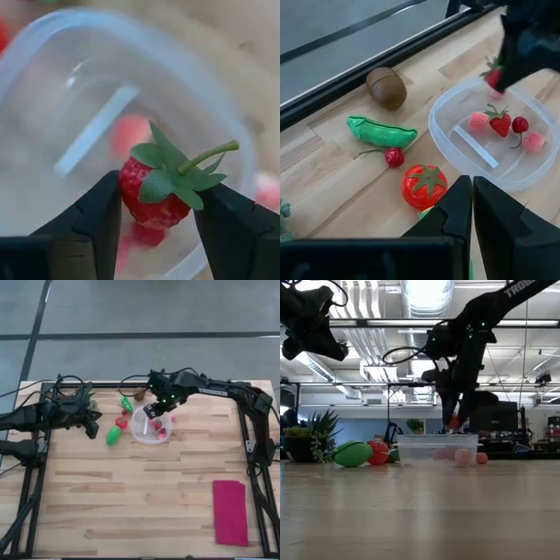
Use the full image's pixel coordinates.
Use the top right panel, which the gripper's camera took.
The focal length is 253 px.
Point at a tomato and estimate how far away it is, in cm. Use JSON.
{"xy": [424, 187], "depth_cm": 27.4}
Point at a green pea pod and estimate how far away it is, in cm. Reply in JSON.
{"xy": [382, 131], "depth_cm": 32.6}
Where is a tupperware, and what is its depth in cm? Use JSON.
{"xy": [498, 133], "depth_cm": 37.9}
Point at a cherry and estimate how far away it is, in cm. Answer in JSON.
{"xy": [395, 158], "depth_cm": 31.9}
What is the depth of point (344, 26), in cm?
174.3
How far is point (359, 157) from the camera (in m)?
0.33
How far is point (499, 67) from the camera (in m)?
0.32
